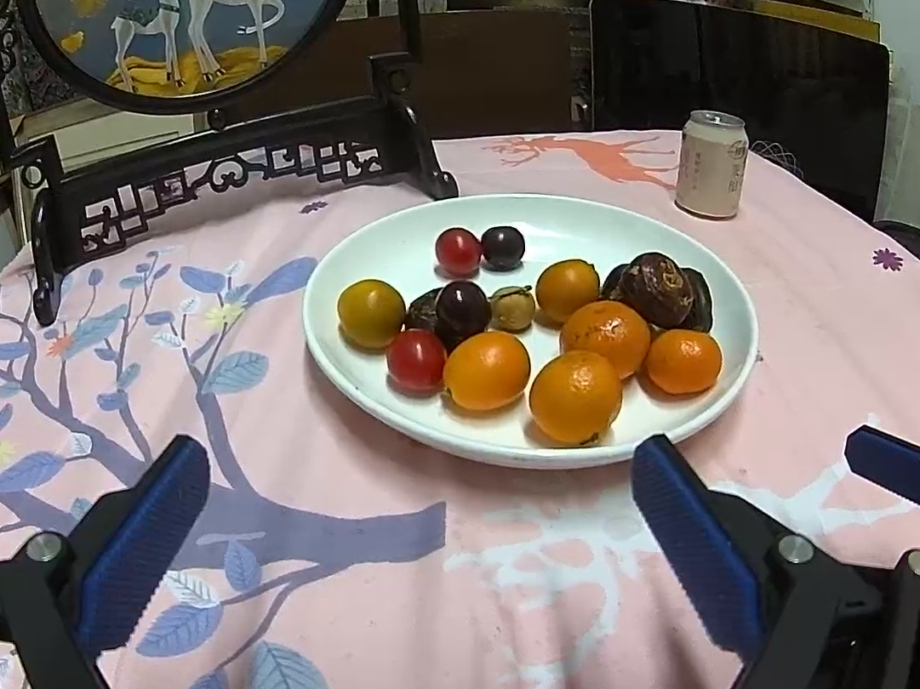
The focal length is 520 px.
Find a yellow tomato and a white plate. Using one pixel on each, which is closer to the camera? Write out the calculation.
Yellow tomato: pixel (369, 313), depth ≈ 26.9 cm
White plate: pixel (385, 252), depth ≈ 35.4 cm
Comparison: 26.9 < 35.4
Closer: yellow tomato
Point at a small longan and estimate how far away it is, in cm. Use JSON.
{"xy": [514, 309], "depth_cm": 28.4}
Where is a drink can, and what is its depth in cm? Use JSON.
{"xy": [712, 164], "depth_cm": 39.7}
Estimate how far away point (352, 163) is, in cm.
50.5
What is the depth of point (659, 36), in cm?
96.7
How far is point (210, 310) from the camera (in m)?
0.343
